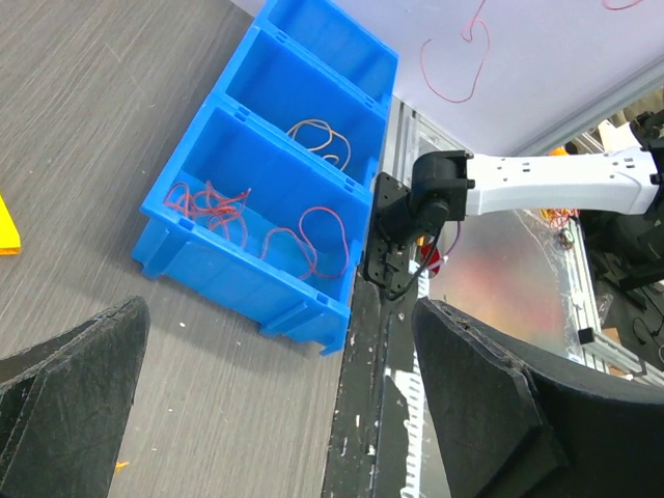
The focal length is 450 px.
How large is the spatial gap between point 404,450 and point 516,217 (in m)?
0.578

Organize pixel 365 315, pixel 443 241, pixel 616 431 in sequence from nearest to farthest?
pixel 616 431
pixel 365 315
pixel 443 241

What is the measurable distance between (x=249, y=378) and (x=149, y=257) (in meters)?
0.158

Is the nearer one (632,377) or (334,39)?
(334,39)

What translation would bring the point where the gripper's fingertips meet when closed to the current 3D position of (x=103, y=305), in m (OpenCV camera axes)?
(-0.194, 0.033, 0.245)

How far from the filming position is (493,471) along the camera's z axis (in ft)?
0.317

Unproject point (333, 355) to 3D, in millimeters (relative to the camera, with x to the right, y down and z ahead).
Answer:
(1, 124, 524)

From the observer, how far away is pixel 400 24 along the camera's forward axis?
739mm

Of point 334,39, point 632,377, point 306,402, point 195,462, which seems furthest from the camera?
point 632,377

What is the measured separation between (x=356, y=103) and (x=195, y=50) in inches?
9.24

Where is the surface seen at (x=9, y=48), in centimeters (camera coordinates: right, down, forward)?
(-33.7, -21.0, 43.9)

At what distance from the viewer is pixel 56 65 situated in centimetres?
46.4

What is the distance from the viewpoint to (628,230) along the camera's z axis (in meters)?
2.428

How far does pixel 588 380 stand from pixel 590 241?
9.926ft

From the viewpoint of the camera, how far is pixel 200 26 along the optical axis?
0.624m

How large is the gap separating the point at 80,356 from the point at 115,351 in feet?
0.070

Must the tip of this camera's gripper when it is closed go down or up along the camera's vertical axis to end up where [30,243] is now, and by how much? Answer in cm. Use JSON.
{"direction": "up", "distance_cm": 2.4}

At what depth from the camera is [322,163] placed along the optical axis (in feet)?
1.565

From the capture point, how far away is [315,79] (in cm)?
55.9

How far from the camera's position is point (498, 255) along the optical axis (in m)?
0.830

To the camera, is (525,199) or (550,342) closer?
(525,199)

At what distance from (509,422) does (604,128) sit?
1.557m

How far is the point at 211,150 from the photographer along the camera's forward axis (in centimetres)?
47.0

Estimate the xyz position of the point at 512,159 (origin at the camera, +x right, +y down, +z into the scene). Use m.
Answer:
(0.215, -0.108, 0.556)

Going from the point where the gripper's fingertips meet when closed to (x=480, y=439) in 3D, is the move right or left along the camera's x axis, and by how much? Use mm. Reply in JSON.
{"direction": "right", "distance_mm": 48}

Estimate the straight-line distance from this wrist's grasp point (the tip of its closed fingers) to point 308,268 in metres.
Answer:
0.400

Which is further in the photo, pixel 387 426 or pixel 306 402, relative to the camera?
pixel 387 426
